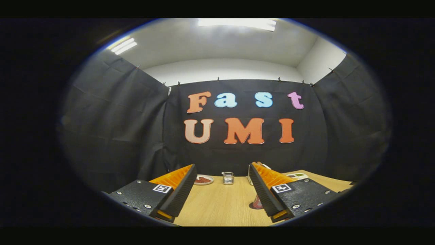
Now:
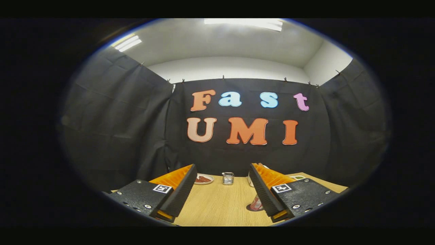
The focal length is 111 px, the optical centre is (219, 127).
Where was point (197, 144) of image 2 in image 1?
[196, 145]
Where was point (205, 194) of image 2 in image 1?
[206, 194]
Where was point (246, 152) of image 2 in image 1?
[244, 152]
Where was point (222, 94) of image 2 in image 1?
[217, 96]
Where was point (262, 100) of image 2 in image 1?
[257, 100]
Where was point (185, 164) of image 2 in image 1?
[185, 164]
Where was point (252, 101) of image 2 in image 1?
[247, 102]
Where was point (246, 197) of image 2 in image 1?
[247, 196]
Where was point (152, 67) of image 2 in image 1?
[148, 70]
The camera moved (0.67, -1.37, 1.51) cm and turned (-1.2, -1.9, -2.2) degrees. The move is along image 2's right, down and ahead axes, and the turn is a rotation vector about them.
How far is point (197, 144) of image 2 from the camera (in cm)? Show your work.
Match in image 1: (196, 145)
Lens distortion: small
Without the rotation = (196, 145) rotated by (1.2, 1.9, 2.2) degrees = (199, 142)
Parallax in x = 199 − 197 = 2 px, too small to triangulate
Estimated depth ≈ 110.1 cm
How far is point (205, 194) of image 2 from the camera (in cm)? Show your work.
Match in image 1: (206, 194)
Lens distortion: too large to triangulate
Estimated depth ≈ 59.9 cm
